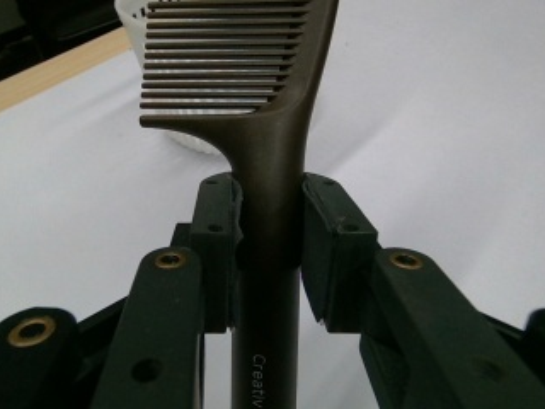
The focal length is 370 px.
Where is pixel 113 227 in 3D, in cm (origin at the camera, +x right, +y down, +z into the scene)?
(-9.5, 1.4, 21.3)

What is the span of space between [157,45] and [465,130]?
231 mm

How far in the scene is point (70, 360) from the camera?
58 millimetres

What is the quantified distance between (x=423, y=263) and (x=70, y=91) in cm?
33.4

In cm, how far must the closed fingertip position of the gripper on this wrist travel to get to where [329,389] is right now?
9.1

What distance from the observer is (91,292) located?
18.6 cm

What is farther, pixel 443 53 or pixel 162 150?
pixel 443 53

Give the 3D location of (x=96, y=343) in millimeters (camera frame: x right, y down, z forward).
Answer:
(-33, 26, 67)

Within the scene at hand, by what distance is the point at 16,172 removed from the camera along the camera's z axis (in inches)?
9.66

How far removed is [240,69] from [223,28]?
0.01 metres

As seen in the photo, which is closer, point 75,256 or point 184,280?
point 184,280

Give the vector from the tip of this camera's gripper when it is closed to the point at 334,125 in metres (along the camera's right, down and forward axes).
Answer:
(0.043, -0.059, 0.158)

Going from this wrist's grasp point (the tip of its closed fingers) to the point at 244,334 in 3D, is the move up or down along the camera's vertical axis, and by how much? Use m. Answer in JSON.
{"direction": "down", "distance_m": 0.034}

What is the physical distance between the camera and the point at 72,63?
0.38 m

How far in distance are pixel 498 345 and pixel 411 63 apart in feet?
1.02

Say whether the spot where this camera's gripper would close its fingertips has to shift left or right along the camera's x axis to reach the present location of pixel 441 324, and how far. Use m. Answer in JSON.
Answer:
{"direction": "right", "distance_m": 0.026}

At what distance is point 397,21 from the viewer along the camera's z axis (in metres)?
0.37

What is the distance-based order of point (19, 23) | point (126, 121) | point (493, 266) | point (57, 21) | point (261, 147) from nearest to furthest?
point (261, 147), point (493, 266), point (126, 121), point (57, 21), point (19, 23)

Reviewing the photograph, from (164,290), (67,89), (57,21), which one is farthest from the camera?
(57,21)

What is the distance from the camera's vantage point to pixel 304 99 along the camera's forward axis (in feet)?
0.33

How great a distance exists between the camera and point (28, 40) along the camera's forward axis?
167.2 centimetres

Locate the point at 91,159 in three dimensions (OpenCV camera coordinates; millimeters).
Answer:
(-130, -32, 253)

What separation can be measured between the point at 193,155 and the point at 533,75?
0.27 metres

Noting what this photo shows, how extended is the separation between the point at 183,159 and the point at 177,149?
0.038ft

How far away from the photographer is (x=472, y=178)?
0.769ft

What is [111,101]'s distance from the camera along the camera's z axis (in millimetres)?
299

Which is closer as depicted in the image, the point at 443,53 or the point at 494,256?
the point at 494,256
